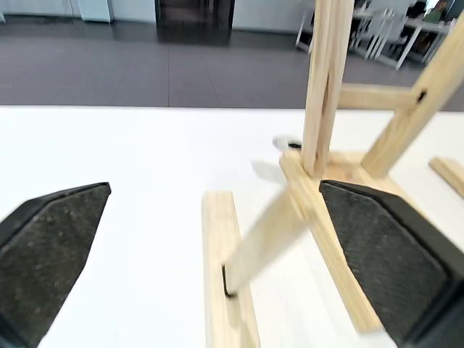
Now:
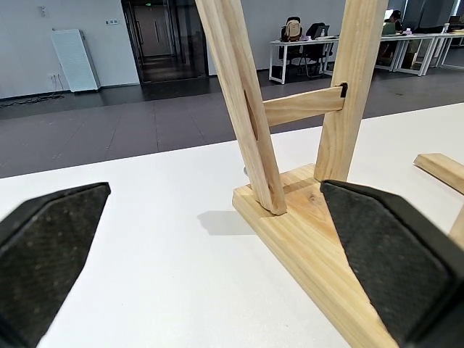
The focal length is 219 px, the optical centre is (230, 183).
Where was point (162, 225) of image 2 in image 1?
[195, 178]
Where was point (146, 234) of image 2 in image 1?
[182, 183]
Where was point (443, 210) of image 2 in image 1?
[443, 210]
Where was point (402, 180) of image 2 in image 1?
[413, 177]
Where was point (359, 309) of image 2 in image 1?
hidden
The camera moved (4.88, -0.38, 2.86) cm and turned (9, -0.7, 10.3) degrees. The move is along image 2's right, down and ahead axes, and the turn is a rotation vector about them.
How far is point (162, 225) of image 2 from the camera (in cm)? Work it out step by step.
Match in image 1: (195, 178)
Lens distortion: small
Without the rotation = (195, 178) rotated by (-9, 0.7, -10.3) degrees = (200, 219)
Disparity in x = 200 − 162 = 38 px
Pixels from centre = 200 − 230 = -30 px
Depth = (focal length × move right − pixels from centre × move ahead) / disparity = (219 × 4.88 − (-30) × 2.86) / 38 = (1068.72 − (-85.8)) / 38 = 1154.52 / 38 = 30.4 cm
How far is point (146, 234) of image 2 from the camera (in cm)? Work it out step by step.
Match in image 1: (182, 183)
Lens distortion: small
Without the rotation = (182, 183) rotated by (-9, 0.7, -10.3) degrees = (188, 226)
Disparity in x = 188 − 146 = 42 px
Pixels from centre = 188 − 230 = -42 px
Depth = (focal length × move right − pixels from centre × move ahead) / disparity = (219 × 4.88 − (-42) × 2.86) / 42 = (1068.72 − (-120.12)) / 42 = 1188.84 / 42 = 28.3 cm
